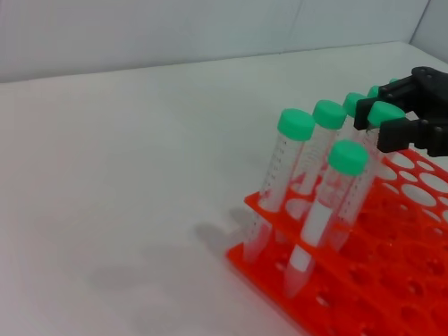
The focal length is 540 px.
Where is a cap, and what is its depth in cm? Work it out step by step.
Position in the image: (386, 113)
Edge pixels: (368, 118), (396, 107)
Size in the image = sqrt((396 - 368)^2 + (118 - 107)^2) = 30 px
True size ≈ 1.9 cm
Depth = focal length * true size / size in the image = 540 * 1.9 / 30 = 34.2 cm
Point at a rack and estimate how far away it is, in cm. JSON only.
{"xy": [447, 268], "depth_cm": 36.1}
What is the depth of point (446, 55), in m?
1.012
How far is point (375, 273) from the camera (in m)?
0.334
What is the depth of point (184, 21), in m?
0.586
